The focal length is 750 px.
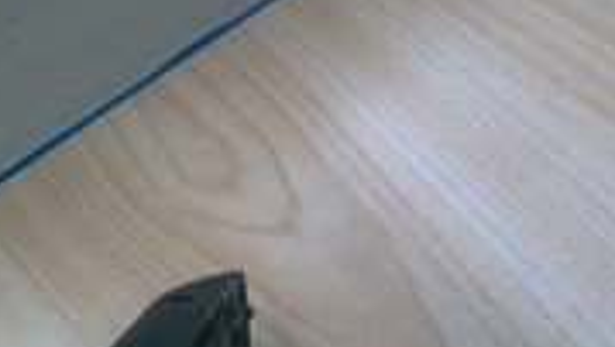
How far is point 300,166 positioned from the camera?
131 millimetres

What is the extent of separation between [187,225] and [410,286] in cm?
3.9

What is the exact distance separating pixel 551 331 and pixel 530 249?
15 millimetres

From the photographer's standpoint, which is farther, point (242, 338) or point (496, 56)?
point (496, 56)

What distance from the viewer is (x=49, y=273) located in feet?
0.410

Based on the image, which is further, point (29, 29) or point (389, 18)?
point (389, 18)

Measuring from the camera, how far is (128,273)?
12.3 cm

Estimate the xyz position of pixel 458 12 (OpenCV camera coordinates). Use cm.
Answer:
(3.0, -3.2, 14.9)

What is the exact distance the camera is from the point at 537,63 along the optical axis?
138 mm

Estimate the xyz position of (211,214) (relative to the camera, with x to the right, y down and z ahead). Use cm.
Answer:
(-1.5, 0.7, 12.8)

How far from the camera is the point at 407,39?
0.480ft

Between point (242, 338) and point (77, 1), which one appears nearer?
point (242, 338)

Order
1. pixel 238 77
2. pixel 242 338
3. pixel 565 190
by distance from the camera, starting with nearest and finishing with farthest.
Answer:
pixel 242 338 < pixel 565 190 < pixel 238 77

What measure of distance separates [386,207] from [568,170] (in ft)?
0.104

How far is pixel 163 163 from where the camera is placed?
0.136 metres

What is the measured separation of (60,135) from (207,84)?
0.090 feet

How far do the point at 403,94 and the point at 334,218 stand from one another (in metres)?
0.029

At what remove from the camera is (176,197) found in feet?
0.429

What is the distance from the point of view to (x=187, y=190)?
131 millimetres

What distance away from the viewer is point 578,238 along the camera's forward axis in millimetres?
114

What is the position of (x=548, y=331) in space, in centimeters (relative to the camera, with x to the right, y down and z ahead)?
(3.6, 2.3, 10.6)

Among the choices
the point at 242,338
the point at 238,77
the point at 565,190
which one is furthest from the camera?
the point at 238,77

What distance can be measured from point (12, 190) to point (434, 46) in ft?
0.260
